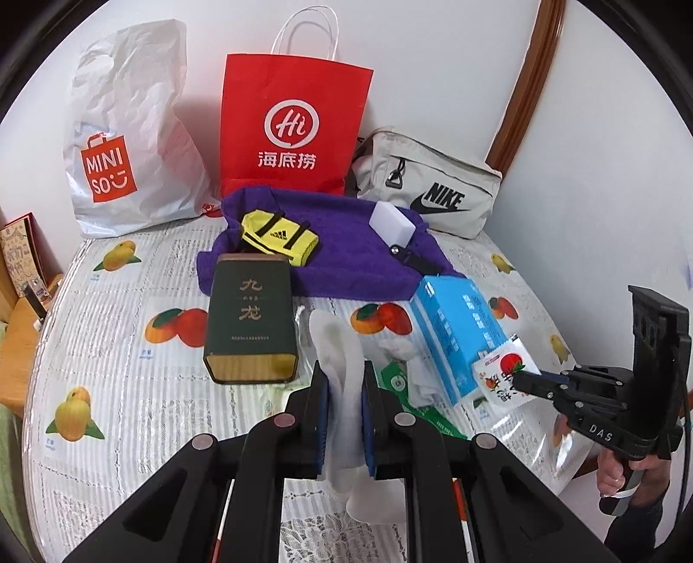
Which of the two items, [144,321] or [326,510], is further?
[144,321]

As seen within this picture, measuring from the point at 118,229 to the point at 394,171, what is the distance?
0.50 metres

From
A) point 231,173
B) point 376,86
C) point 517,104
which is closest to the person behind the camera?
point 231,173

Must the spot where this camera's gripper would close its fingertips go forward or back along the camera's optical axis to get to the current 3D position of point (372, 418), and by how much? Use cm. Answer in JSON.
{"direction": "back", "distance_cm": 5.2}

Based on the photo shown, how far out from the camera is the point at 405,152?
0.45m

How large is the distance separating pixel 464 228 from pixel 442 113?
0.30 m

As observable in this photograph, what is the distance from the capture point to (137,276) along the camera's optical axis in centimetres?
27.9

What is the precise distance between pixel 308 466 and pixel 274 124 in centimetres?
43.1

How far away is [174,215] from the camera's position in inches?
13.34

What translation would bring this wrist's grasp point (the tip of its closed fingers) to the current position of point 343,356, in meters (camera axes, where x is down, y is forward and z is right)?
(-0.011, -0.016, 0.001)

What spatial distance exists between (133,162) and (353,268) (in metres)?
0.35

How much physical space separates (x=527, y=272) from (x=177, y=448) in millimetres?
846

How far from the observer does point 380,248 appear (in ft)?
1.41

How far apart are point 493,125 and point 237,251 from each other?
0.76m

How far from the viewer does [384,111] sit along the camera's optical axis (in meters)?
0.47

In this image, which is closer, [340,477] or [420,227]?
[340,477]

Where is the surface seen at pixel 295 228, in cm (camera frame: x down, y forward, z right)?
(-10.5, 37.1, -6.7)

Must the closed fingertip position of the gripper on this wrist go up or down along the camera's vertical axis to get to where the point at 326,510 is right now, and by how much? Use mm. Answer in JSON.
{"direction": "down", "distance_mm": 144}

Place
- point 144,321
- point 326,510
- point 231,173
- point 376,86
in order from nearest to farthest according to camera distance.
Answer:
point 326,510 → point 144,321 → point 231,173 → point 376,86

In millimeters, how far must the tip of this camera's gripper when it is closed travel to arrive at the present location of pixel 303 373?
141

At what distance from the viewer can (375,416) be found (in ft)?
0.26

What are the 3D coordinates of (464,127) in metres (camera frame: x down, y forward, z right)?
(-0.463, 0.546, 0.326)

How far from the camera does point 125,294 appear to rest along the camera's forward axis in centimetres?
25.8

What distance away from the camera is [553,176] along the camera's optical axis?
0.48 m

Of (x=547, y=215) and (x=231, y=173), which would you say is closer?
(x=231, y=173)

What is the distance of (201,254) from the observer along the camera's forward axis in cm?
26.7

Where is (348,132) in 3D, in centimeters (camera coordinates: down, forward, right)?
(-27.8, 37.6, 1.0)
